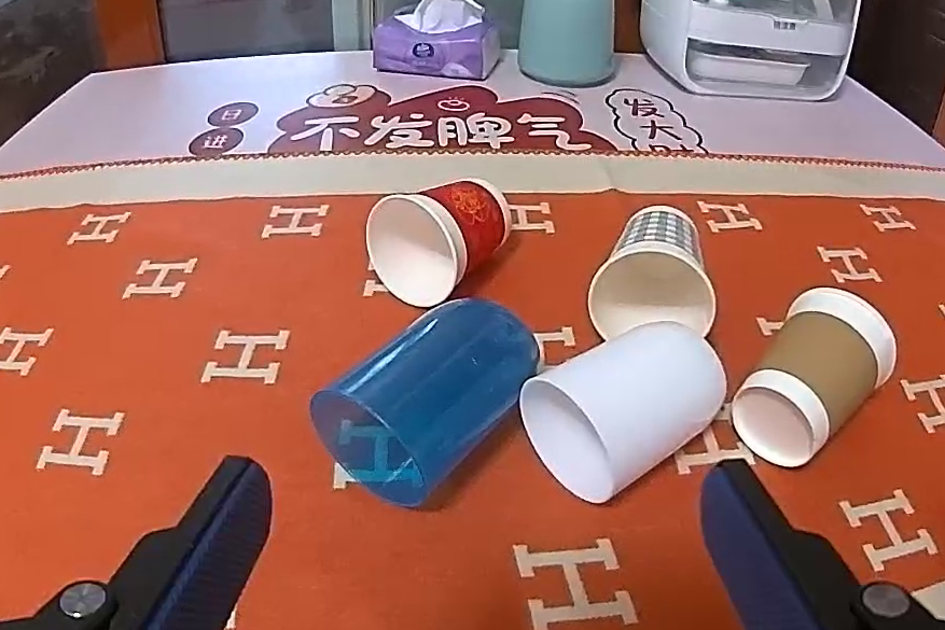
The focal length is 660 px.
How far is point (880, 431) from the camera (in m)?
0.348
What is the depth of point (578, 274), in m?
0.465
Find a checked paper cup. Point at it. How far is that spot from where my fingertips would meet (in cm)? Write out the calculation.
Where the fingertips would meet: at (488, 449), depth ≈ 13.1 cm
Checked paper cup: at (652, 277), depth ≈ 37.5 cm
Ahead = object depth − fingertip depth = 37.5 − 13.1 = 24.4 cm
Right of the fingertips ≈ 9.4 cm
Down from the fingertips ≈ -3.5 cm
Total distance = √(ahead² + right² + down²) = √(24.4² + 9.4² + (-3.5)²) = 26.4 cm
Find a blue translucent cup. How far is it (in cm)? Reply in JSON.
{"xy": [426, 401], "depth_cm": 29.1}
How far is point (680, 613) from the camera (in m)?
0.264
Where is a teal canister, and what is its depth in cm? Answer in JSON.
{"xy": [568, 24], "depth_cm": 71.8}
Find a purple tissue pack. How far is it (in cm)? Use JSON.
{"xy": [436, 40], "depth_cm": 74.7}
